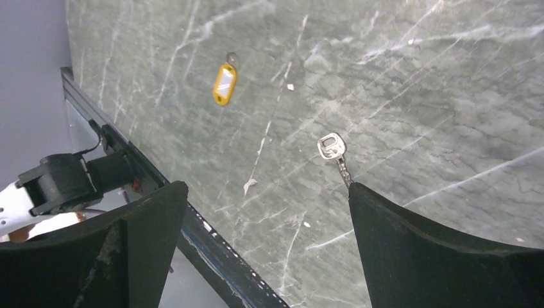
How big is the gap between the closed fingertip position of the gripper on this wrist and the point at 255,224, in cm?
21.6

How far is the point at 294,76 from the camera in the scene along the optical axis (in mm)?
250

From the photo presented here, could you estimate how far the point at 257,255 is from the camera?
368mm

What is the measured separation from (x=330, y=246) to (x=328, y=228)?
2.1 centimetres

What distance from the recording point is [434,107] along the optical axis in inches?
7.45

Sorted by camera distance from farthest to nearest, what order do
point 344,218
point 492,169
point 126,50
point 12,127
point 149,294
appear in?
point 12,127, point 126,50, point 344,218, point 492,169, point 149,294

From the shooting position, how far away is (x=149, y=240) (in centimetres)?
10.7

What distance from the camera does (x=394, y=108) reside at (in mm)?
205

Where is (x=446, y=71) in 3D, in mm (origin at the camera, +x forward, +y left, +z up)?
(179, -110, 53)

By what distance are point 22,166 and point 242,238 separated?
63.4 centimetres

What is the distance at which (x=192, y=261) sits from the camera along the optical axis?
0.48 m

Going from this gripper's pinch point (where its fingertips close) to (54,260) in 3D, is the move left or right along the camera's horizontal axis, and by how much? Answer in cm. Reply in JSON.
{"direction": "left", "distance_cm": 4.4}

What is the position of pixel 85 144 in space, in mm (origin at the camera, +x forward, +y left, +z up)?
(659, 459, 21)

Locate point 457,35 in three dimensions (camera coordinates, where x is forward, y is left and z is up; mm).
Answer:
(170, -111, 72)

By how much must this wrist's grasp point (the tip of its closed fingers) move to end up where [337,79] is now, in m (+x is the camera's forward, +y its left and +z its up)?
(0.077, -0.055, 0.078)

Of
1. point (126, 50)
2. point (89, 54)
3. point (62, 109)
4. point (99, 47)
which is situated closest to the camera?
point (126, 50)

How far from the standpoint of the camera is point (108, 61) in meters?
0.47

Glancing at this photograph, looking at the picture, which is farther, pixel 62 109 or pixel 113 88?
pixel 62 109

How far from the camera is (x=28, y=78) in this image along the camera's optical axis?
22.47 inches

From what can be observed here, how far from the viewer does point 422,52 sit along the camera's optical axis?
0.18 metres

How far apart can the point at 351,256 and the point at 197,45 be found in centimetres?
28.2

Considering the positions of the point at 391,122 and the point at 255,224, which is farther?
the point at 255,224

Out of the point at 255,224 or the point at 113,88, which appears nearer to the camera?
the point at 255,224

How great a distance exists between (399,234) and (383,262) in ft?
0.06

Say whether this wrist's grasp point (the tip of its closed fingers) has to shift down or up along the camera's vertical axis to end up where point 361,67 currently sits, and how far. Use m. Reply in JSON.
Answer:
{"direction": "up", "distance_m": 0.083}

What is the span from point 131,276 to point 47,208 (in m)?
0.42
